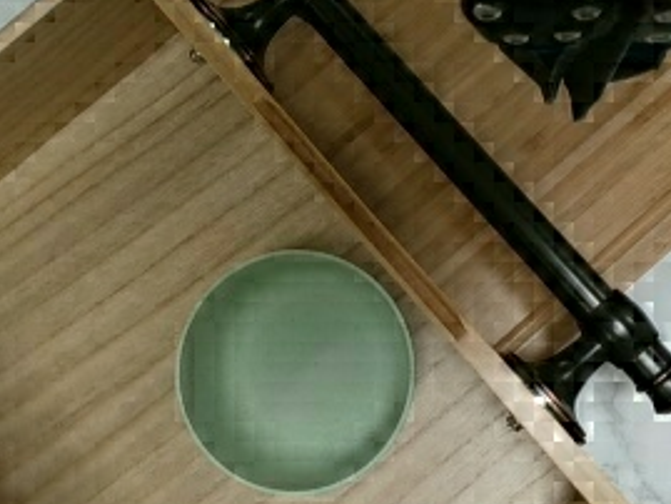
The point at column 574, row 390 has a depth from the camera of 334 mm.
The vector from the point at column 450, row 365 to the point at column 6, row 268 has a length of 256 mm.
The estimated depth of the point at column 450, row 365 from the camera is 412 mm.
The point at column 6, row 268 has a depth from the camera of 458 mm.
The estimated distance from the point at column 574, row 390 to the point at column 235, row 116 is 242 mm.
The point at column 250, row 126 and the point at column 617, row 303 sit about 226 mm from each other.
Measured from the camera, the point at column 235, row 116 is 447 mm away.
